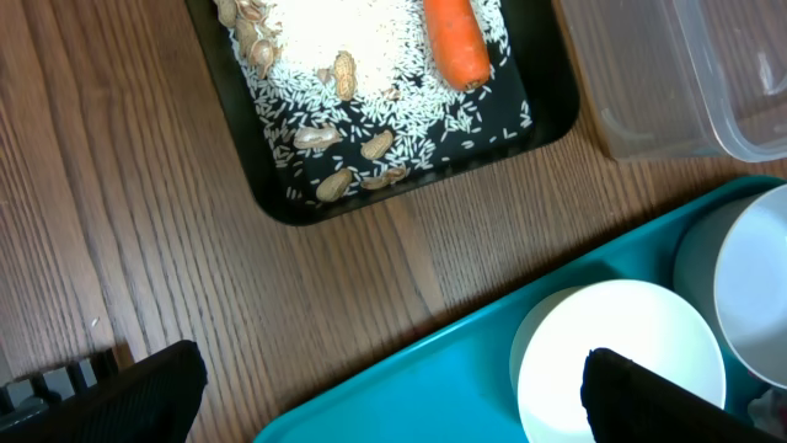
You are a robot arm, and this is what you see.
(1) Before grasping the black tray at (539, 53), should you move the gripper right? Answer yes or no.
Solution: Yes.
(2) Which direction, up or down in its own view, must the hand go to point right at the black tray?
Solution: Up.
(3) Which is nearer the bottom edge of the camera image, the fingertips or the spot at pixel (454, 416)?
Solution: The spot at pixel (454, 416).
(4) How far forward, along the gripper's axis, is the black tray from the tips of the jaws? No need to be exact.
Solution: 189 mm.
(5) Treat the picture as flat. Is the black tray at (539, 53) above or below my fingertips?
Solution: Above.
